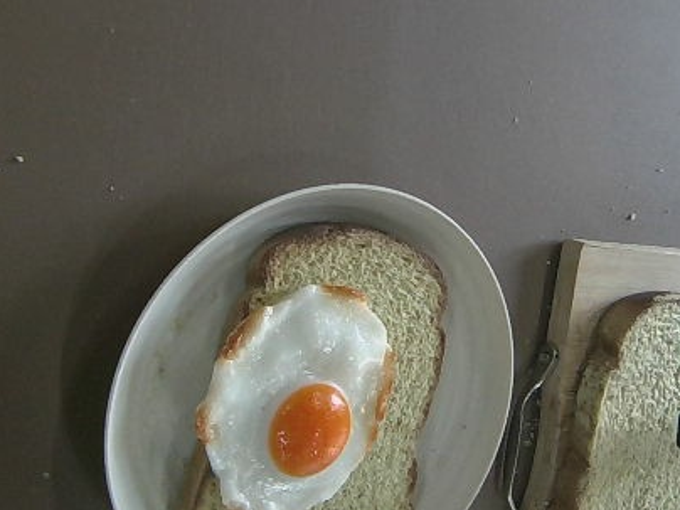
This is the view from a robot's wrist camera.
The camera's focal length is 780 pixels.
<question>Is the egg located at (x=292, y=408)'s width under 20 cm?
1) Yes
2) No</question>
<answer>1</answer>
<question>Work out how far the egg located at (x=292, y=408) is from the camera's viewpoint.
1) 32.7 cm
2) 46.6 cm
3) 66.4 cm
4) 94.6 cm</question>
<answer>1</answer>
